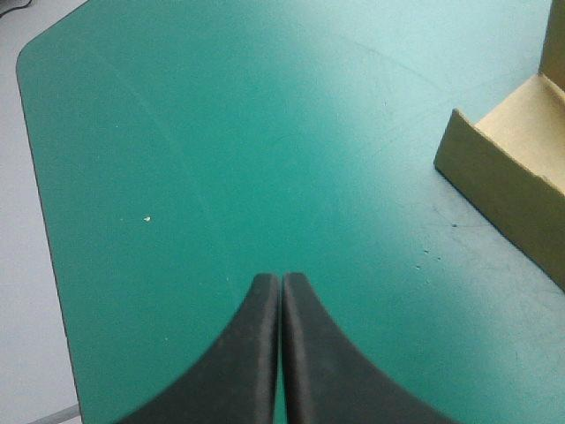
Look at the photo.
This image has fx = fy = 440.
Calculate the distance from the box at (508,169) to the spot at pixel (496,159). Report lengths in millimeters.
8
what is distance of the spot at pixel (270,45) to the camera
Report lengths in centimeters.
43.9
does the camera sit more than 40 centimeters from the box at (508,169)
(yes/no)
no
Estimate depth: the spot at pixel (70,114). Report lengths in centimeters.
52.4
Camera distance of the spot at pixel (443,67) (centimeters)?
37.0
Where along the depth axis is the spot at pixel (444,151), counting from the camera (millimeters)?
324
